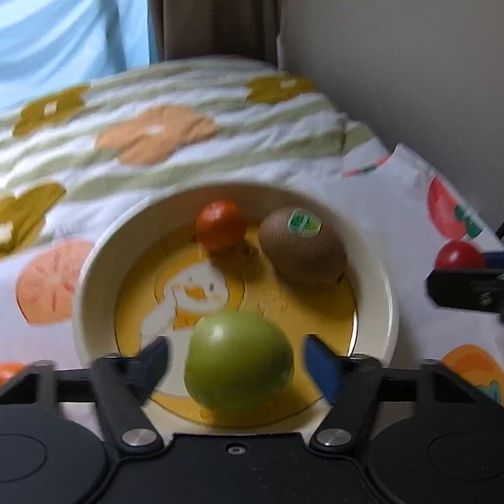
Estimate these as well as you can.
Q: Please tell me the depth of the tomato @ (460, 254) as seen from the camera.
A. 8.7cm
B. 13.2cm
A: B
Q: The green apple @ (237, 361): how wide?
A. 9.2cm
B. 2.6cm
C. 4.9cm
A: C
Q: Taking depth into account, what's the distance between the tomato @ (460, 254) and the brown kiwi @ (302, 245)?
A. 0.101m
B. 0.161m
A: A
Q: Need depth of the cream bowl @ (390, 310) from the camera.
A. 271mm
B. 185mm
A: B
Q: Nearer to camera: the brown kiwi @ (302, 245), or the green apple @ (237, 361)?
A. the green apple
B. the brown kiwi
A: A
